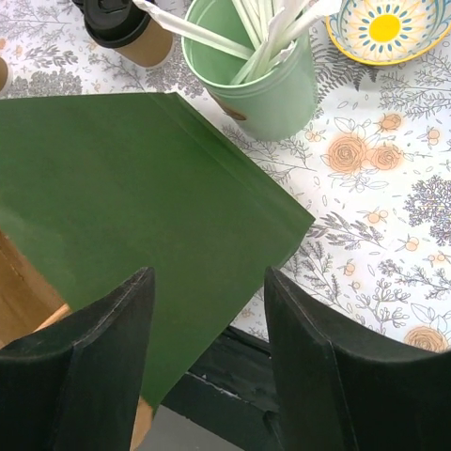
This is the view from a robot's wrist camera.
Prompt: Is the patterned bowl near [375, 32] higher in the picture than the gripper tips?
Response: yes

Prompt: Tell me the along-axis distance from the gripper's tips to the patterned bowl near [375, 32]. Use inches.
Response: 13.6

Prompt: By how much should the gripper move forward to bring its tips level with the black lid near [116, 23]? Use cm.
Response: 34.8

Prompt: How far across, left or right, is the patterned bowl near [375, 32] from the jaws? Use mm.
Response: right: 180

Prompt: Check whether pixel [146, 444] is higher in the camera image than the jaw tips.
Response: no

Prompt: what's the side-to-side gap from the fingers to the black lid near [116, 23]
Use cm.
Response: left: 10.5

